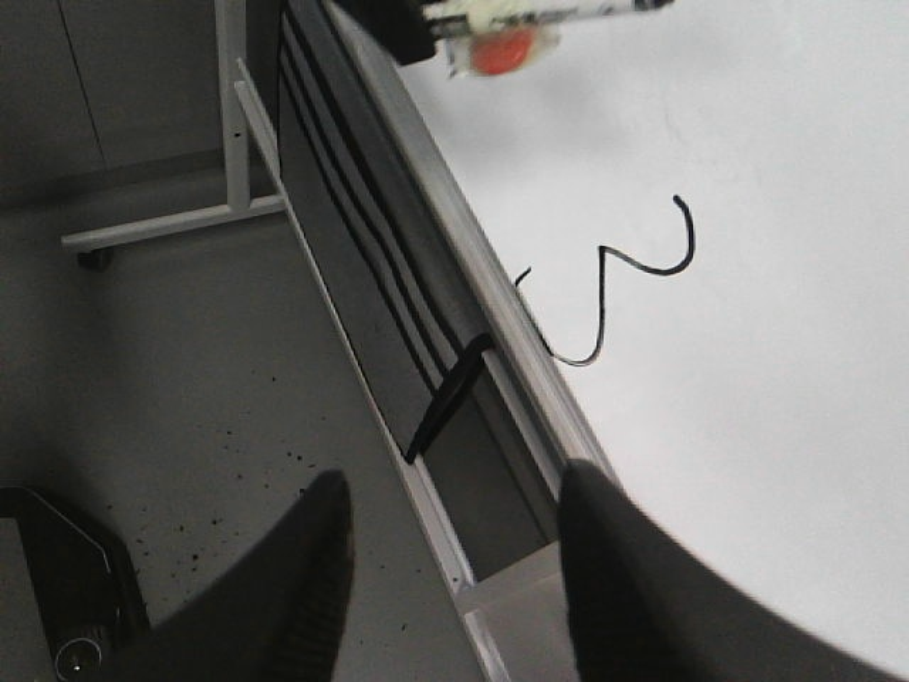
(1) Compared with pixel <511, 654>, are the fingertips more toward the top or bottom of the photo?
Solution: top
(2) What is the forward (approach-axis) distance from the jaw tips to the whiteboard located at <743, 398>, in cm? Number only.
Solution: 16.9
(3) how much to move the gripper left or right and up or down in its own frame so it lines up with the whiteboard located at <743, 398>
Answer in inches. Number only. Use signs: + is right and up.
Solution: +4.8, -2.5
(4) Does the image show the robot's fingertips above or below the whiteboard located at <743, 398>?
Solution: below
